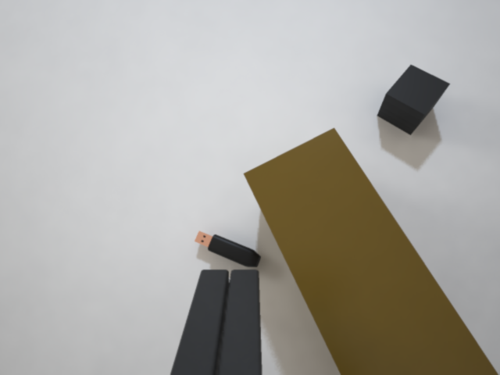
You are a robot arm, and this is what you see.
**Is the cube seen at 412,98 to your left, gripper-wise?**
No

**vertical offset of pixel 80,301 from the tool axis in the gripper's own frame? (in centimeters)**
down 7.3

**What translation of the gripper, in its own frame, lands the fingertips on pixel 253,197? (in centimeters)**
right 1.0, up 0.2 and forward 9.7

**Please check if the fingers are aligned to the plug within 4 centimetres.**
Yes

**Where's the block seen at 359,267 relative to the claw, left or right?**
right

